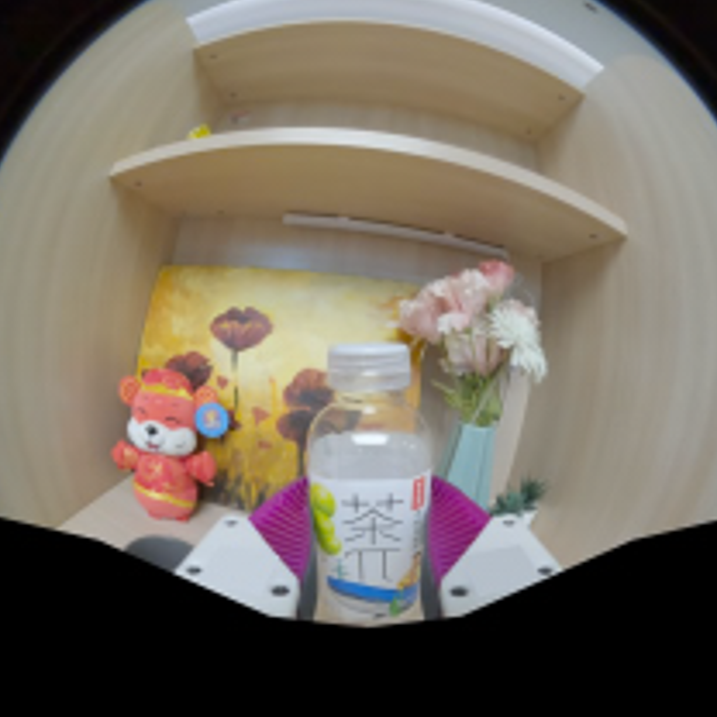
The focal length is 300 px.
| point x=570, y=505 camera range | 0.332 meters |
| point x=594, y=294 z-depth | 0.349 meters |
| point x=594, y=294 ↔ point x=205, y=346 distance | 0.628 meters |
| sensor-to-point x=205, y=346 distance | 0.451 meters |
